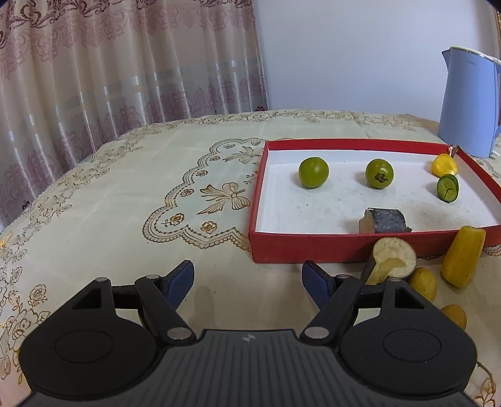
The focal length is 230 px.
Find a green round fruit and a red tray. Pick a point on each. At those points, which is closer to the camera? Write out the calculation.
Green round fruit: pixel (313, 170), depth ≈ 24.7 cm
Red tray: pixel (282, 236), depth ≈ 16.2 cm
Comparison: 16.2 < 24.7
Closer: red tray
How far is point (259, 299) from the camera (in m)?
0.158
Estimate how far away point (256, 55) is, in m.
1.114
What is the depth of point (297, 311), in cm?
14.6
